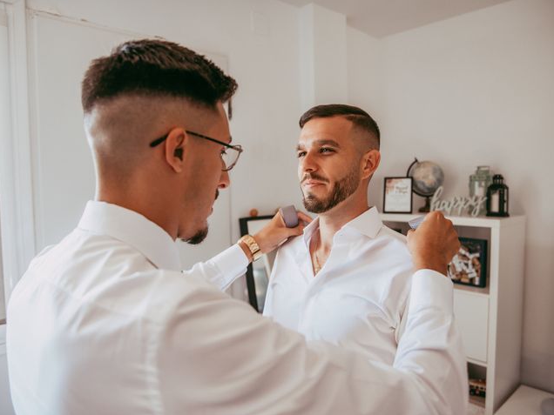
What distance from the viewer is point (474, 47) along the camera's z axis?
2.90 meters

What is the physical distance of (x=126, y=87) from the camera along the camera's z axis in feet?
2.49

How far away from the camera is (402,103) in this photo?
3.32m

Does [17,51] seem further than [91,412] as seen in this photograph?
Yes

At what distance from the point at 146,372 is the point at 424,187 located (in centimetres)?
271

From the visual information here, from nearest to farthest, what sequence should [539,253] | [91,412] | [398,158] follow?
1. [91,412]
2. [539,253]
3. [398,158]

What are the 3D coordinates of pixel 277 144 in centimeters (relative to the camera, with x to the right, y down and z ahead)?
(0, -44, 277)

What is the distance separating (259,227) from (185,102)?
1.86 meters

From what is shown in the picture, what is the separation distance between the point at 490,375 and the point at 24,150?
111 inches

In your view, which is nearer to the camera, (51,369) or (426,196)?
(51,369)

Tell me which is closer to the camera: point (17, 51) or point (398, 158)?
point (17, 51)

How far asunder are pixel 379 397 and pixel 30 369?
590mm

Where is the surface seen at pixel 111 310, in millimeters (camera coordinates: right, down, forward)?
(-253, 157, 601)

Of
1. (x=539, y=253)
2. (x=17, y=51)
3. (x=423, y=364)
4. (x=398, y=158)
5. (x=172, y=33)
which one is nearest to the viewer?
(x=423, y=364)

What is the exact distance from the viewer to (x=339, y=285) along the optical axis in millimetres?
1353

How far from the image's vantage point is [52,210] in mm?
1829

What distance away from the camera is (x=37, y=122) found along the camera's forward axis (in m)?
1.78

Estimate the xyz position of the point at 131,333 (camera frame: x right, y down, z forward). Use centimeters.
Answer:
(-21, 18, 58)

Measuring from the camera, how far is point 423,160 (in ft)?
10.5

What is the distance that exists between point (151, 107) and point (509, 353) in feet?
9.14

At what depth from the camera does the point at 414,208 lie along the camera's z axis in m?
3.24

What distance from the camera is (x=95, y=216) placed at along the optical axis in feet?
2.48

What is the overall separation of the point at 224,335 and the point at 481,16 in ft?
10.4
